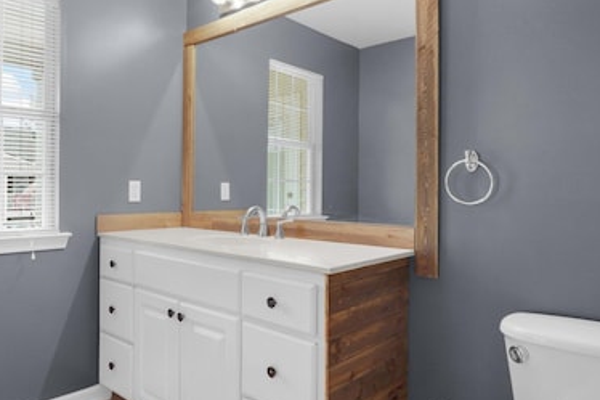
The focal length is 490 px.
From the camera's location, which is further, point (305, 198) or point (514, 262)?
point (305, 198)

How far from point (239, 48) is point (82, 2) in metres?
0.80

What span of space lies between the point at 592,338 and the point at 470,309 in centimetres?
42

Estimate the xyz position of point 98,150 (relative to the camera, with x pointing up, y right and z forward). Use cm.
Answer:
(25, -101, 237)

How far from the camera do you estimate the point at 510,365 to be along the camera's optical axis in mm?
1497

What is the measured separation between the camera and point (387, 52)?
190 cm

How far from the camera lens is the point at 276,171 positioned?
2.31 m

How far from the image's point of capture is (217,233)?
8.11 feet

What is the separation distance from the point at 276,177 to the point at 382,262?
796 mm

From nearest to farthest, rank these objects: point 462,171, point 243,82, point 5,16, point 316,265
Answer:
1. point 316,265
2. point 462,171
3. point 5,16
4. point 243,82

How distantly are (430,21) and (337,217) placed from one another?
0.83 meters

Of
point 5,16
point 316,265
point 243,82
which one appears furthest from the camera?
point 243,82

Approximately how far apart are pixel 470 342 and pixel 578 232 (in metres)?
0.50

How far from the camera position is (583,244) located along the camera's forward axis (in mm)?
1534

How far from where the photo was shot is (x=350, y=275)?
1561 mm

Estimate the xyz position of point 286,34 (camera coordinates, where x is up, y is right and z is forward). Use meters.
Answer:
(0.77, -0.07, 2.26)

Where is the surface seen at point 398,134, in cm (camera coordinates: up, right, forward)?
(25, 36, 188)

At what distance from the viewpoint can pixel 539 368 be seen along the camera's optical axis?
1.43 metres

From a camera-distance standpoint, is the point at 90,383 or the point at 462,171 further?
the point at 90,383

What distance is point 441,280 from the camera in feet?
5.89

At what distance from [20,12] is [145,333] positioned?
1.55m

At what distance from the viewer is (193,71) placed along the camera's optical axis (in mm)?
2700
